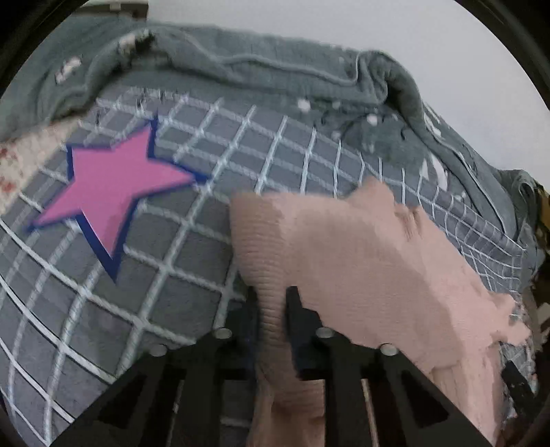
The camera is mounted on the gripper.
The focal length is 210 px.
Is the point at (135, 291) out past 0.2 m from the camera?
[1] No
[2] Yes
1

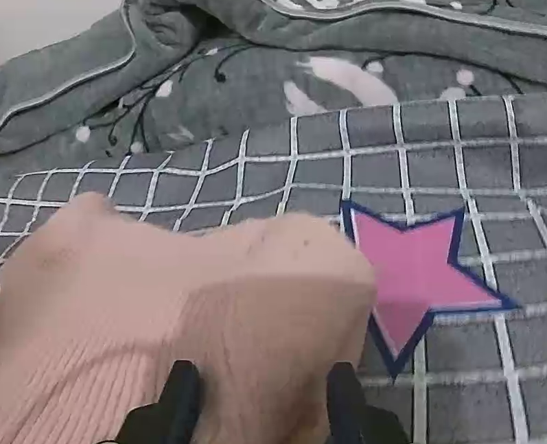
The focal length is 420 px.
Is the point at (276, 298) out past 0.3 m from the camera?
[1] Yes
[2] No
2

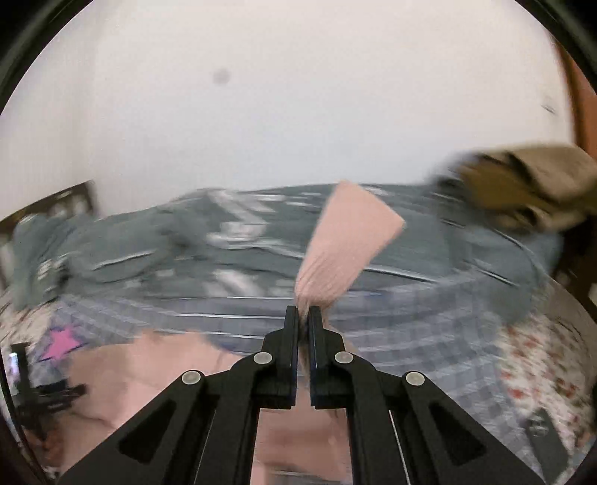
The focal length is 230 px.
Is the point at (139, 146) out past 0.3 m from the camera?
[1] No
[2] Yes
2

